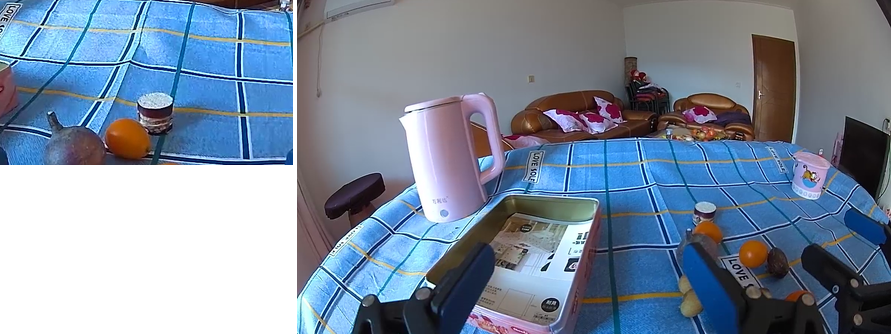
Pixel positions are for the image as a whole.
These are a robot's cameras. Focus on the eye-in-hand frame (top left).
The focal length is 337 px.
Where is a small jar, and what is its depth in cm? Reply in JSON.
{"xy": [155, 112], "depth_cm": 30.4}
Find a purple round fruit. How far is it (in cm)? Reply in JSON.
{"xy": [74, 157], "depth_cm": 22.6}
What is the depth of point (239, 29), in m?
0.48
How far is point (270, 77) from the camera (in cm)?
41.1
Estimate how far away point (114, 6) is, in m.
0.54
